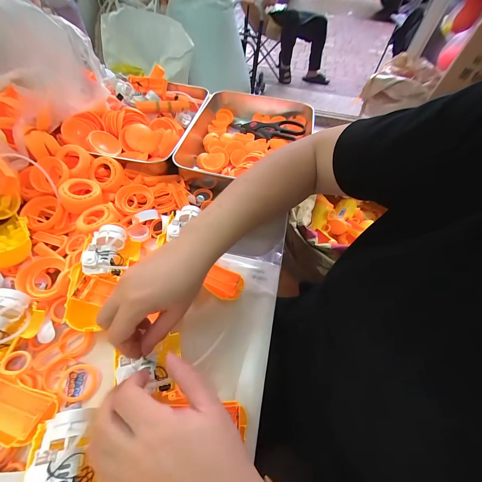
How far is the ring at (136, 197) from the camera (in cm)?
39.4
